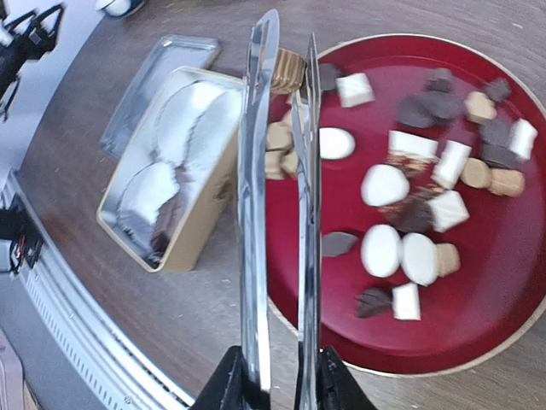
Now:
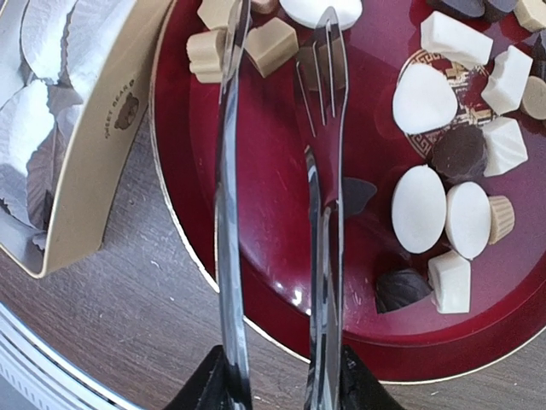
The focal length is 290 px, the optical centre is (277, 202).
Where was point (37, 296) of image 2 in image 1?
[133, 300]
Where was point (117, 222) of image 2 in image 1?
[207, 254]
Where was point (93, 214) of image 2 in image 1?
[194, 245]
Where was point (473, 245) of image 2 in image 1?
[423, 275]
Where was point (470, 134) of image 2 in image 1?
[415, 203]
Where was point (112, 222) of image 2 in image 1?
[203, 254]
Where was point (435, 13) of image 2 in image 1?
[391, 132]
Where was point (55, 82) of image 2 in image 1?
[176, 166]
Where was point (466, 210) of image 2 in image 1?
[414, 251]
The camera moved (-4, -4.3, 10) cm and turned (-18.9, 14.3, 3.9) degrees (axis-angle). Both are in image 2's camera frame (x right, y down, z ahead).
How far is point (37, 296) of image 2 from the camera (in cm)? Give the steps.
In image 1: (133, 300)
Lens distortion: too large to triangulate
Depth by eye ≈ 16.9 cm
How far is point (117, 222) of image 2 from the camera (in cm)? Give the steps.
In image 1: (207, 254)
Lens distortion: too large to triangulate
Depth by eye ≈ 15.4 cm
